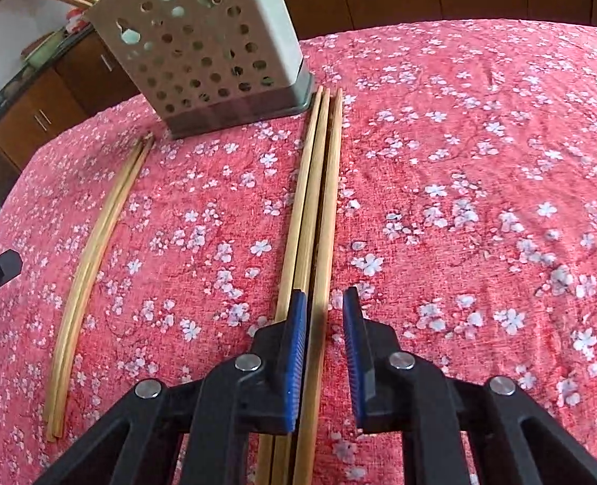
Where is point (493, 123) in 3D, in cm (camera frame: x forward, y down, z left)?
(16.3, -7.0, -11.7)

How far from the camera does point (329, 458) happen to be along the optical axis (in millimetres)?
105

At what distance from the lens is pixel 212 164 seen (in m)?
0.22

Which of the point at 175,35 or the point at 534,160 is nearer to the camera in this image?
the point at 534,160

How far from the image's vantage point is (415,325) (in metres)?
0.12

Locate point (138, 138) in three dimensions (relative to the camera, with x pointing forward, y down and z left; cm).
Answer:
(29.6, -10.3, 16.6)

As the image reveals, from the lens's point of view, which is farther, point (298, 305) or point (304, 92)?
point (304, 92)

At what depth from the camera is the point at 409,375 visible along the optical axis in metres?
0.07

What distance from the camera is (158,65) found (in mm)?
200

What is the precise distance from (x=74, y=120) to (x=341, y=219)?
1904mm

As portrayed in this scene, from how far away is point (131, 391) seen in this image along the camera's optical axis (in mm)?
68

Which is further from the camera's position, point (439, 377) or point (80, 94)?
point (80, 94)

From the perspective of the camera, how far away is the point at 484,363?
103mm

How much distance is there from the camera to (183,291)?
6.66 inches

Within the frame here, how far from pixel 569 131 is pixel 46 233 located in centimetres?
45.4

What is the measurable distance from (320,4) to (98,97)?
1.24 meters

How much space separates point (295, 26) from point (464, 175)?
4.194 ft

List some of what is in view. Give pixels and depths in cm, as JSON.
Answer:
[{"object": "utensil holder", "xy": [204, 48], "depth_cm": 18.5}]
